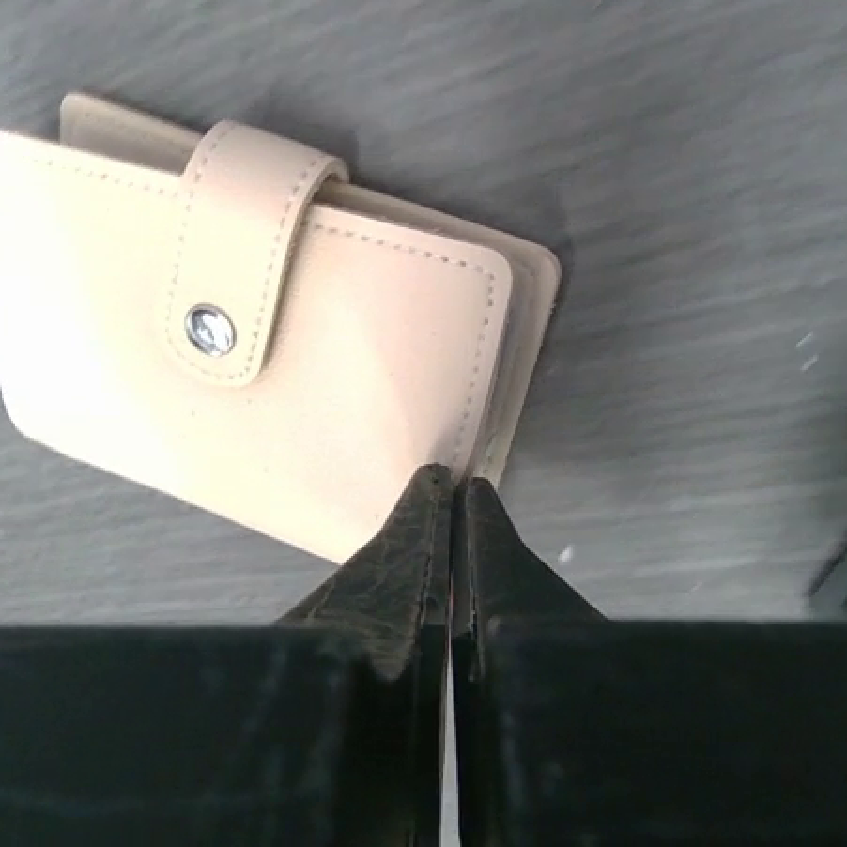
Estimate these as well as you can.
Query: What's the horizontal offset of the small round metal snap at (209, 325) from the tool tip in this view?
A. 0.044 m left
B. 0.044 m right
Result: A
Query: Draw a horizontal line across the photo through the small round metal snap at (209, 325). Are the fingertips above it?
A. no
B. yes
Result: A
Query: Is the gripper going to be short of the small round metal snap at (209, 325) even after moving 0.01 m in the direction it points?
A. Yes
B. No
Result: A
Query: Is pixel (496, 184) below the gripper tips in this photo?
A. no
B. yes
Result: A
